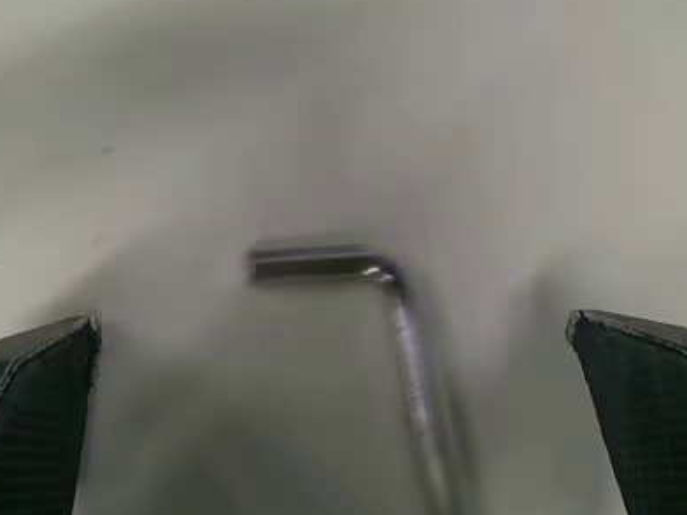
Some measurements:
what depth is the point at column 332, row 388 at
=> The camera is 10.5 centimeters from the point at column 332, row 388.
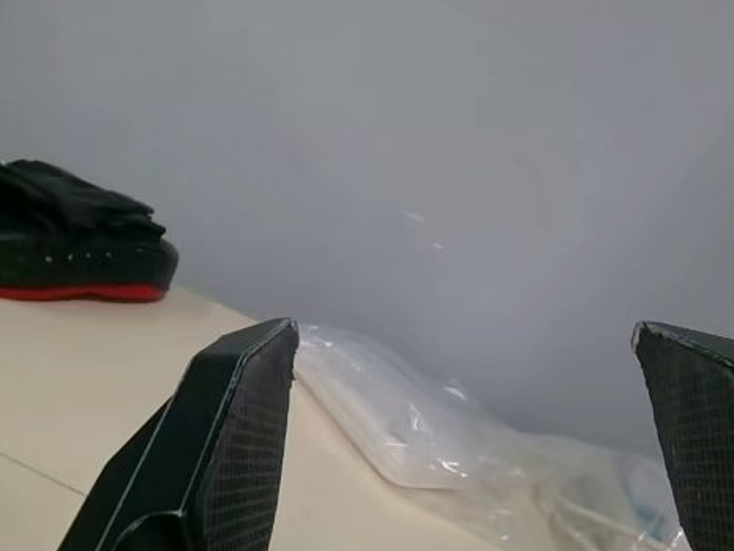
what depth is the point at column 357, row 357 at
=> The camera is 56.6 centimeters from the point at column 357, row 357.
